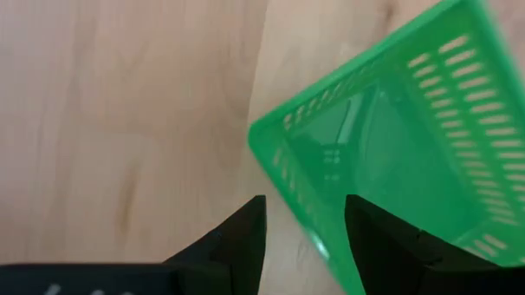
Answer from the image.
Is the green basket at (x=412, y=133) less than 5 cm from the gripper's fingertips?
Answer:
nope
